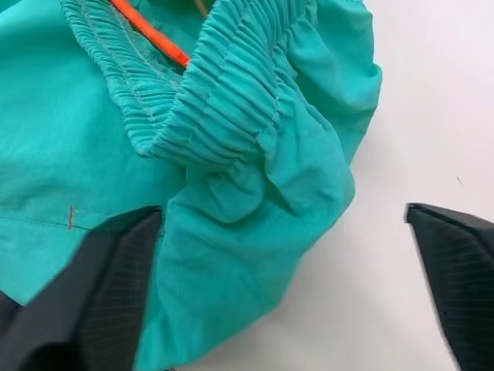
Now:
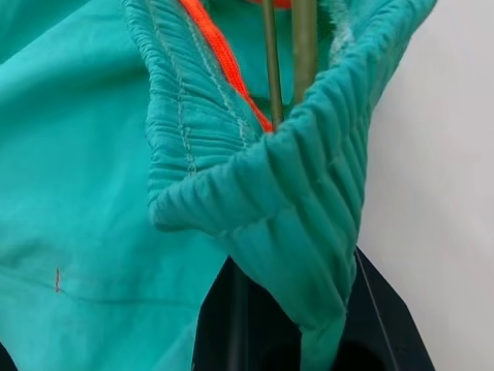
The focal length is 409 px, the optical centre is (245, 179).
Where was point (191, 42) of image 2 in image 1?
moved
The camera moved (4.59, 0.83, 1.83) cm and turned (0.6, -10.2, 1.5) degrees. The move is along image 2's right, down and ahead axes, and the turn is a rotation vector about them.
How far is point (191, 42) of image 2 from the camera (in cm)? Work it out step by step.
In image 1: it moved, so can't triangulate
Depth ≈ 9.6 cm
